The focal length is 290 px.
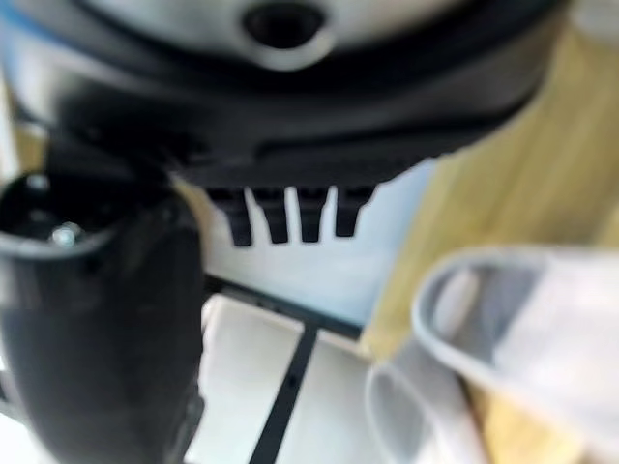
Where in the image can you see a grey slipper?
(522, 309)

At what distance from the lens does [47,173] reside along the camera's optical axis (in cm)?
5.7

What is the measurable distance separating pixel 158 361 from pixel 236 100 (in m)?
0.066

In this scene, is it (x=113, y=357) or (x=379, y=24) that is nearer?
(x=379, y=24)

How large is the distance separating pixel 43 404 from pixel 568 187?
284 millimetres

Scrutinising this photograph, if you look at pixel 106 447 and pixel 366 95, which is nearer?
pixel 366 95

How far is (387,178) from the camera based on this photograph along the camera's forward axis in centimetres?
7.4

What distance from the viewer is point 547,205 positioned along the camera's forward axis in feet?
0.711

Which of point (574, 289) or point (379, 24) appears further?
point (574, 289)

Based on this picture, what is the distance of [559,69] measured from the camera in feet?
0.786

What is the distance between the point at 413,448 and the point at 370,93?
11.87 inches

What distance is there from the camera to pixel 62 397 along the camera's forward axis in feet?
0.214

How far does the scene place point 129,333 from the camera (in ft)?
0.213

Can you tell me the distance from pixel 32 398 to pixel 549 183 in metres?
0.300

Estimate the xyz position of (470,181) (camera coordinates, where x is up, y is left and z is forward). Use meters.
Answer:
(0.064, -0.174, 0.316)

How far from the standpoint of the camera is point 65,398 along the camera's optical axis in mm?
66

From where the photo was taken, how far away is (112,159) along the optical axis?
58 mm

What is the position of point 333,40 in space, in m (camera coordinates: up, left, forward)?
(0.031, -0.004, 0.045)
